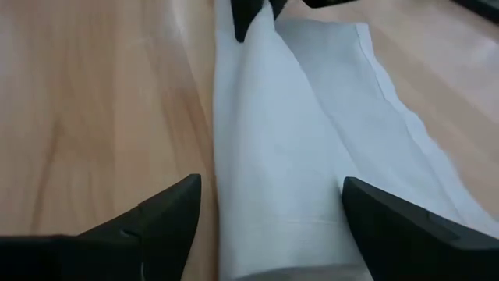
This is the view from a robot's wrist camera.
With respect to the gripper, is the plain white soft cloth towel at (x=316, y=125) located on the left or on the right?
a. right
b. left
a
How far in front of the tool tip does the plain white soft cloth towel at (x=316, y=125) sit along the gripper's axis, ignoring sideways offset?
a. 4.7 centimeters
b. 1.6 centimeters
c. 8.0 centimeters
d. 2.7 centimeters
d
